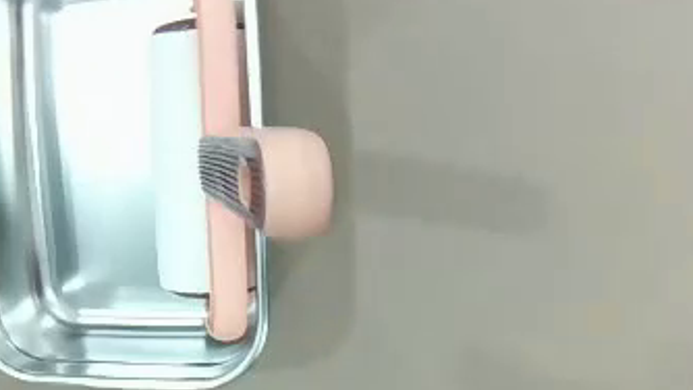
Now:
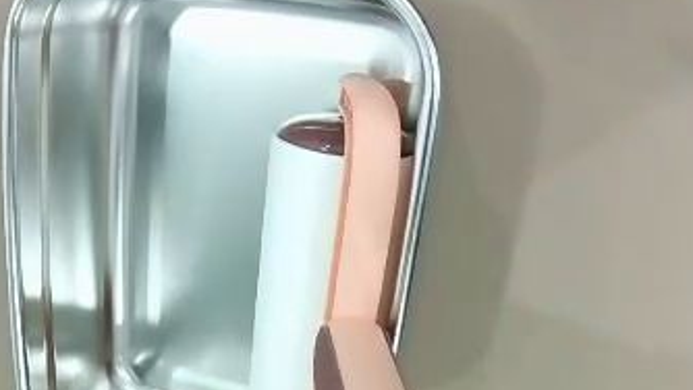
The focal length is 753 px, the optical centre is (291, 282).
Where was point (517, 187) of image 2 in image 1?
[338, 58]
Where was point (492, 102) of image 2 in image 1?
[306, 0]
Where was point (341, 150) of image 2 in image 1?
[194, 28]
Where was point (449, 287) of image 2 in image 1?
hidden
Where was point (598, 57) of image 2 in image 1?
out of view
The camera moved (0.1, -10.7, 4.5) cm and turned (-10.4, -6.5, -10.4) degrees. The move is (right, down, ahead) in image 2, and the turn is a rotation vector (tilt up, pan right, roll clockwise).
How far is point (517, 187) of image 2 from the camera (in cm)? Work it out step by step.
Same point in image 1: (338, 58)
Lens distortion: too large to triangulate
Depth ~ 23.2 cm
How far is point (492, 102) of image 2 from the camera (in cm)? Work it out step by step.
Same point in image 1: (306, 0)
Lens distortion: too large to triangulate
Depth ~ 22.5 cm
